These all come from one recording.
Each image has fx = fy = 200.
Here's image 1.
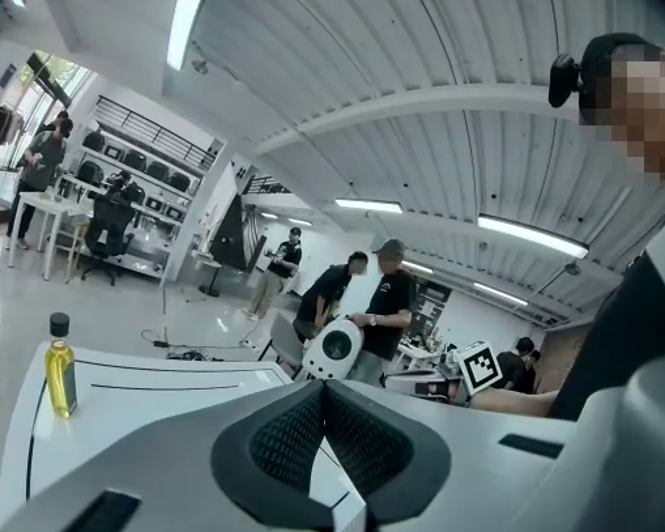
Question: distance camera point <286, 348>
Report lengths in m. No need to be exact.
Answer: 1.6 m

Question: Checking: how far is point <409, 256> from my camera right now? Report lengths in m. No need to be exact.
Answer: 5.3 m

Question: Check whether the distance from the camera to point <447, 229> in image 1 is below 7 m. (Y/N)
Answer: Y

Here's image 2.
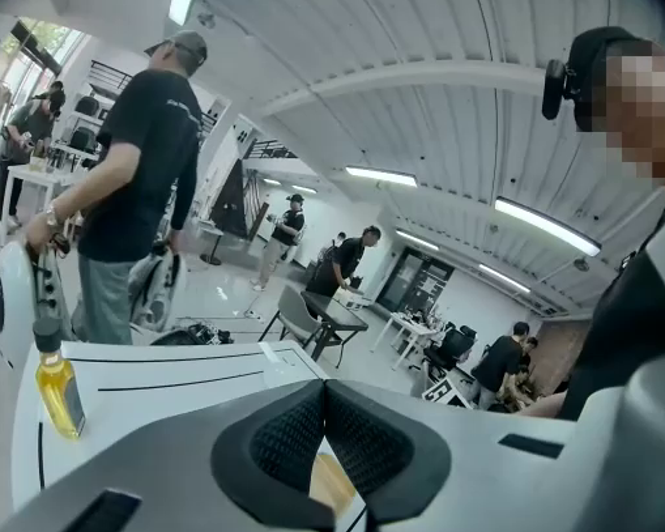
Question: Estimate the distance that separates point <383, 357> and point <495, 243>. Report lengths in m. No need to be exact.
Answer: 3.3 m

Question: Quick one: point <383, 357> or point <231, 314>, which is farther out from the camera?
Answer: point <383, 357>

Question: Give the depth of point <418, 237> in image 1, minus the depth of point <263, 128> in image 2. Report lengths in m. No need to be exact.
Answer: 1.1 m

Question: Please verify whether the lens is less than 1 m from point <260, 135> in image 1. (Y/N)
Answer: N

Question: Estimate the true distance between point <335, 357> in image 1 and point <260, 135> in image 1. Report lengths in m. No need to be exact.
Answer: 3.8 m

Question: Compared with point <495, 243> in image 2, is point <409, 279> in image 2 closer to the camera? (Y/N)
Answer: N

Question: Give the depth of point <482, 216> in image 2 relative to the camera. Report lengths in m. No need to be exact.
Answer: 2.9 m

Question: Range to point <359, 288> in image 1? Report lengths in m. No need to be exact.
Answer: 5.2 m

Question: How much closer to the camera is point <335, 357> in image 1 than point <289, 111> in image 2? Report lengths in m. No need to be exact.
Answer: 1.8 m

